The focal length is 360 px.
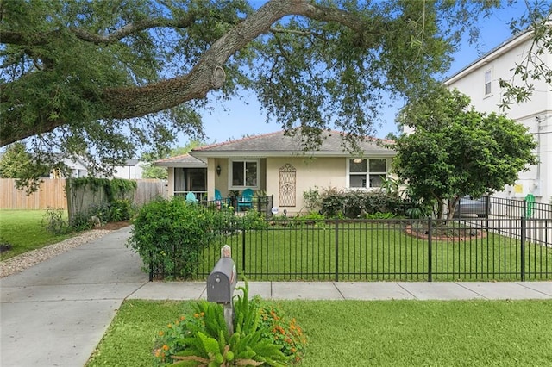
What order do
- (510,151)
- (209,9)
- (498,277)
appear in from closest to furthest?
(498,277)
(209,9)
(510,151)

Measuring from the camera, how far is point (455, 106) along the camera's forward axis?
12.2 m

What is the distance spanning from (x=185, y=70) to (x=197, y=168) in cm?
1020

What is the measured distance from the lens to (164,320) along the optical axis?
4.64 meters

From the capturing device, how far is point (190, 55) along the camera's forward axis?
10055mm

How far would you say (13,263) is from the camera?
8031 mm

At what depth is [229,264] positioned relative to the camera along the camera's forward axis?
3375mm

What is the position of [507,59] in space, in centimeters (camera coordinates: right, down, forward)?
(1093, -584, 1686)

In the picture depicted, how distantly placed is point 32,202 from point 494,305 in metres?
26.8

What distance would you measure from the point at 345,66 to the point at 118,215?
1170 centimetres

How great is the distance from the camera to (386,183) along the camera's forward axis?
48.5 ft

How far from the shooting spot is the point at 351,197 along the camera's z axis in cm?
1498

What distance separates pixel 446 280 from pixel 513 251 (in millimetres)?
3783

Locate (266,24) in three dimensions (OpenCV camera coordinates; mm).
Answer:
(-177, -3105, 6973)

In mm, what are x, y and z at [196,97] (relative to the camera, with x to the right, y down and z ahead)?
(-1491, -1604, 6680)

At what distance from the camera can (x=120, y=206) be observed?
16.0 meters

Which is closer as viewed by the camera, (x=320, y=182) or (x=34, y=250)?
(x=34, y=250)

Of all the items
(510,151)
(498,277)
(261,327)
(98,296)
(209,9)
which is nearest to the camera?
(261,327)

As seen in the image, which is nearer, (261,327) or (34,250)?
(261,327)

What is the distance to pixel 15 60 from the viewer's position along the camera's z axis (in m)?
8.02

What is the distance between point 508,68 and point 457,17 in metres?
12.6

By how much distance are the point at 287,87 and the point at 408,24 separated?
13.1ft

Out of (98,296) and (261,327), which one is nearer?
(261,327)
